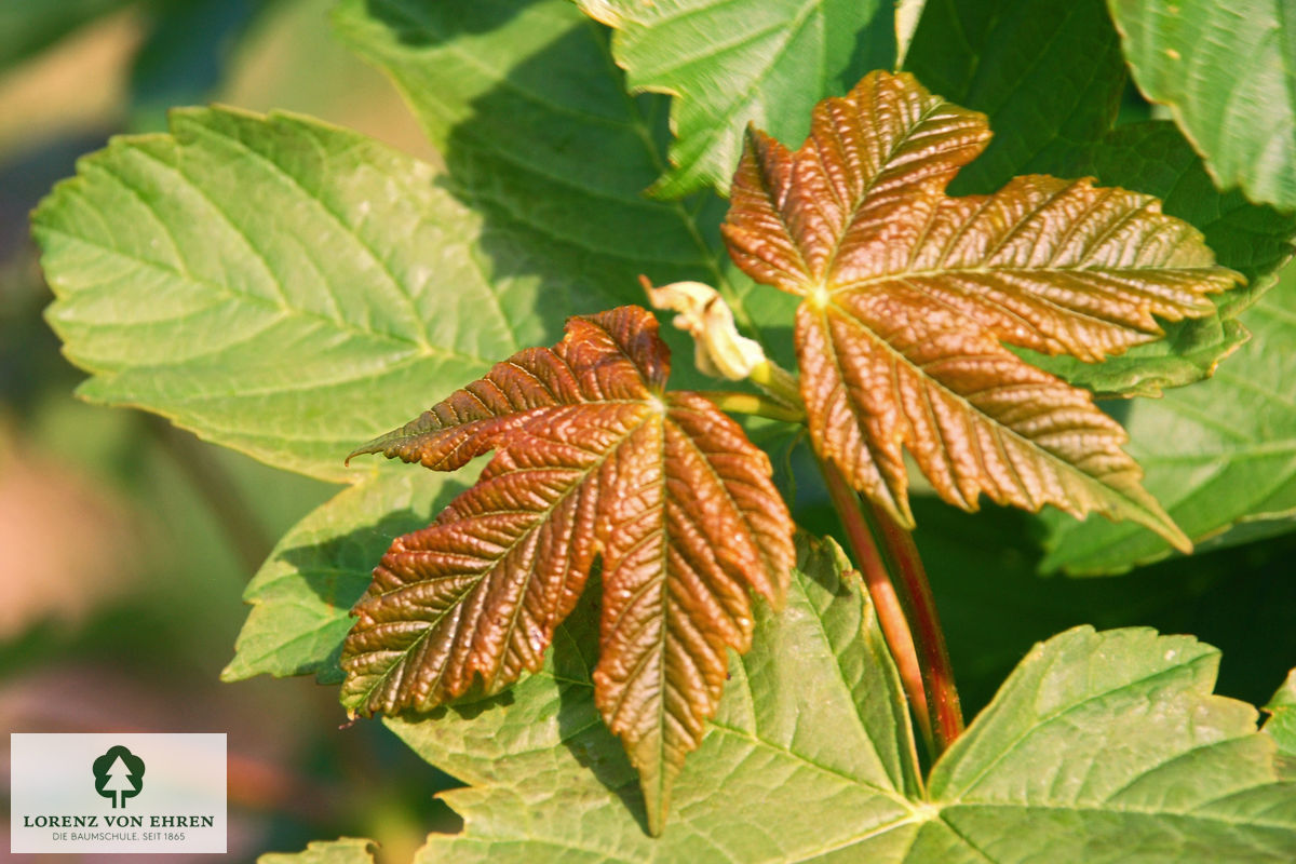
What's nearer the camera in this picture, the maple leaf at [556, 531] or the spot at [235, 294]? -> The maple leaf at [556, 531]
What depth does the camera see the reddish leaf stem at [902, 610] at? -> Around 26.5 cm
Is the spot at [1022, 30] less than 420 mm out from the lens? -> Yes
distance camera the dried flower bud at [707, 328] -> Around 23.4 cm
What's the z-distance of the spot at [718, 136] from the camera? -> Around 26.7 cm
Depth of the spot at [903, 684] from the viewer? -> Around 25.8 cm
